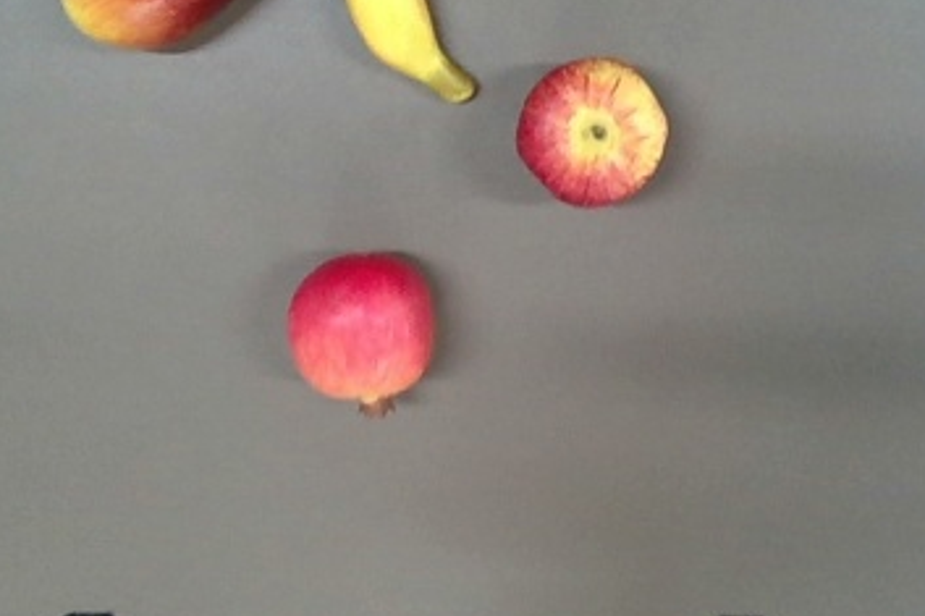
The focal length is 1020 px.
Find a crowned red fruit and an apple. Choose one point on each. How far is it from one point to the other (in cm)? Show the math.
Crowned red fruit: pixel (357, 321), depth ≈ 51.4 cm
Apple: pixel (590, 124), depth ≈ 48.6 cm
Offset in the image plane ≈ 14.9 cm
Depth offset = 51.4 − 48.6 = 2.8 cm
Total distance = √(offset in the image plane² + depth offset²) = √(14.9² + 2.8²) = 15.2 cm
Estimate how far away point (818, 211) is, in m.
0.551
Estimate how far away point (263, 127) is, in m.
0.560
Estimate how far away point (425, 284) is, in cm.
57.4
